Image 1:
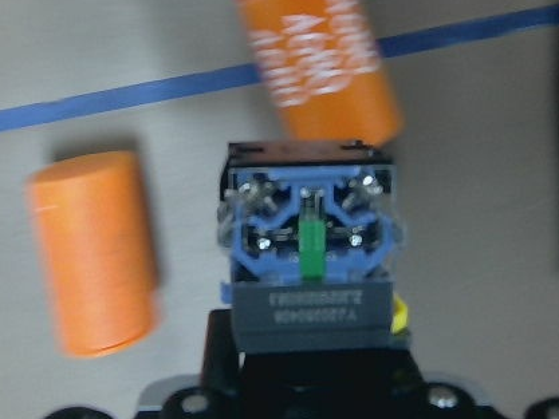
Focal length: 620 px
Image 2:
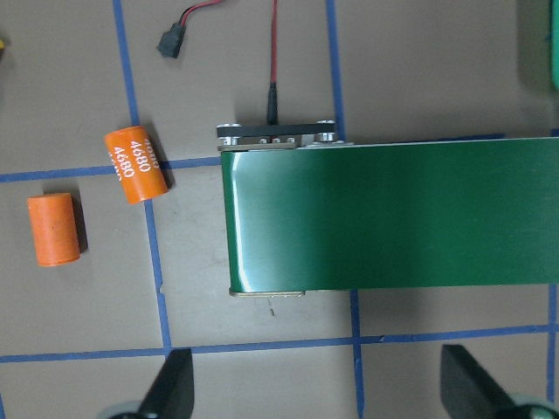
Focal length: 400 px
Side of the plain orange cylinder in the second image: left.
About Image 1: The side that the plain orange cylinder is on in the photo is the left.
